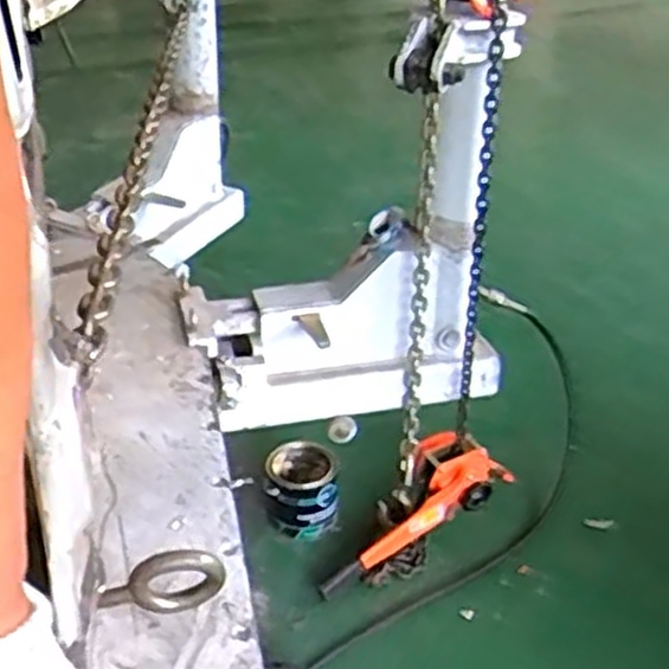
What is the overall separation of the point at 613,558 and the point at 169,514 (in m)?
1.054

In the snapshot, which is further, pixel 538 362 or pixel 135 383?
pixel 538 362

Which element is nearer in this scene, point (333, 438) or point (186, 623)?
point (186, 623)

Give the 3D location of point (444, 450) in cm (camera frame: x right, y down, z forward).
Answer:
(23.4, 24.7, 191.0)

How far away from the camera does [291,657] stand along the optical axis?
5.499 feet

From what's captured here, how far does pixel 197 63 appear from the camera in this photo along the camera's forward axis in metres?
2.288

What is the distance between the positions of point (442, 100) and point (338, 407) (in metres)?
0.680

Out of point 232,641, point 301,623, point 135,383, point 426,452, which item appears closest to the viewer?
point 232,641

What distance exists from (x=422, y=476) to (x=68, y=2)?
1.590m

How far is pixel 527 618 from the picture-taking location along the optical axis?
1.794 meters

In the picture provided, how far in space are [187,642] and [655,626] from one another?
1.053 metres

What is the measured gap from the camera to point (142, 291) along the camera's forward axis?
186.0 cm

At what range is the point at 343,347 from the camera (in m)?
1.821

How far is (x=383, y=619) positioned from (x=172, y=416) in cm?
65.0

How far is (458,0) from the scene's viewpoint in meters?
1.501

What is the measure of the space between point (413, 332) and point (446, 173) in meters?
0.331

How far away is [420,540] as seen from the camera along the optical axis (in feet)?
6.277

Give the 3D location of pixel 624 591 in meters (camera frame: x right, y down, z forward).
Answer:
(0.583, 0.517, 1.829)

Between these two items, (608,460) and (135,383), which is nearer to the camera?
(135,383)

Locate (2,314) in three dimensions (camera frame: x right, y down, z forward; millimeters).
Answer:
(-113, -7, 295)

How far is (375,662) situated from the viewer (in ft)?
5.599

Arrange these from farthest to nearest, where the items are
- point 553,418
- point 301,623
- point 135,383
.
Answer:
1. point 553,418
2. point 301,623
3. point 135,383

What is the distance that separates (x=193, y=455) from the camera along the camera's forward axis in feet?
4.590
